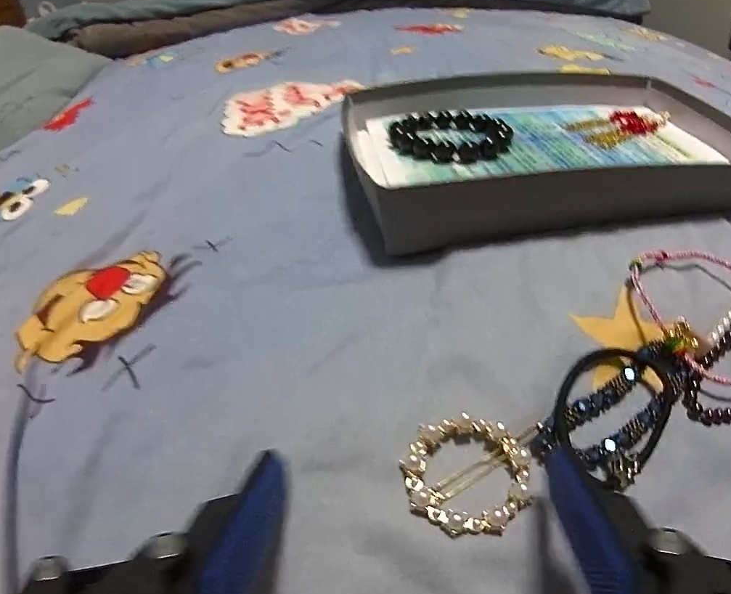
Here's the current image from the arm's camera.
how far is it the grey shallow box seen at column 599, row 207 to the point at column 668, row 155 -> 5.9 in
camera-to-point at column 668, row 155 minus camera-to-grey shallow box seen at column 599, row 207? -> 2.9 in
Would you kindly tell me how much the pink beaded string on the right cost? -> Sorry, the photo can't show that.
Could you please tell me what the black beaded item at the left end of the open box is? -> A black beaded bracelet
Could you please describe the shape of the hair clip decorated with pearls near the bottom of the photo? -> Its decorated part is an open circle, like a ring.
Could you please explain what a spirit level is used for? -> A spirit level is used to check whether a surface is perfectly horizontal or vertical.
